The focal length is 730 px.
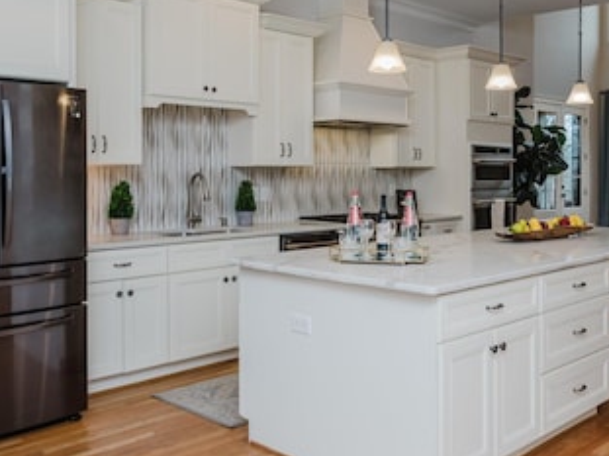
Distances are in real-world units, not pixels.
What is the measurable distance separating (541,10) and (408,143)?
1939mm

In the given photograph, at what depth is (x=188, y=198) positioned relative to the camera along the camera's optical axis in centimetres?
512

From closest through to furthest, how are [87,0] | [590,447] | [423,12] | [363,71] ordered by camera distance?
[590,447] → [87,0] → [363,71] → [423,12]

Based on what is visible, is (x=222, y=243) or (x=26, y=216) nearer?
(x=26, y=216)

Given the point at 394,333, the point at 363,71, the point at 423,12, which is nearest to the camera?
the point at 394,333

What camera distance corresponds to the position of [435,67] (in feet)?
21.1

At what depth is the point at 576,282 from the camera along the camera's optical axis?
333 cm

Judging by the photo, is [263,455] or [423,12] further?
[423,12]

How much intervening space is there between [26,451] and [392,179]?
160 inches

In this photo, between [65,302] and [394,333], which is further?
[65,302]

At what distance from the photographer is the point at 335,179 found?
6.14 m

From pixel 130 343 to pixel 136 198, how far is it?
1.02m

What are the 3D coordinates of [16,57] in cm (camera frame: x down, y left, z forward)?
(-84, 139, 365)

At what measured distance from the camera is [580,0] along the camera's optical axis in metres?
6.13

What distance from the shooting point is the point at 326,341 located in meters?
3.01

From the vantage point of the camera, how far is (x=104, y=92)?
4325 mm

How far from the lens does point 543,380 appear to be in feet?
10.3

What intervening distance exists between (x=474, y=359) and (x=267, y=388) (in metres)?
1.02

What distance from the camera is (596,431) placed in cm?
344

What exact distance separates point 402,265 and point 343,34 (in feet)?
9.84

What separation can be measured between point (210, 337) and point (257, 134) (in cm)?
146

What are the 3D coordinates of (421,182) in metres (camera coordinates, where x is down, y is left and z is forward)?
(-0.42, -1.10, 6.66)

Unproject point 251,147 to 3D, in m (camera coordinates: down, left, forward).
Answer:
(-0.57, 0.36, 5.16)
